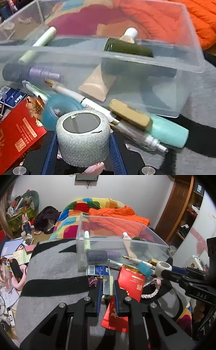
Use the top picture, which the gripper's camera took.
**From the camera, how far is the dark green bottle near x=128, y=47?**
approximately 20 centimetres

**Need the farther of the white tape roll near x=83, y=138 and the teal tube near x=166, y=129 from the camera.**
the teal tube

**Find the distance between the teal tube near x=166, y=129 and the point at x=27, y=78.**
approximately 17 centimetres

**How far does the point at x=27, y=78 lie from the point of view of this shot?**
approximately 21 centimetres

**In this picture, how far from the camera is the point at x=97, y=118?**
approximately 12 centimetres

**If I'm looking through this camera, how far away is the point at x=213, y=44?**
approximately 46 centimetres

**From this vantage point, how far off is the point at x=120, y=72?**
approximately 16 centimetres

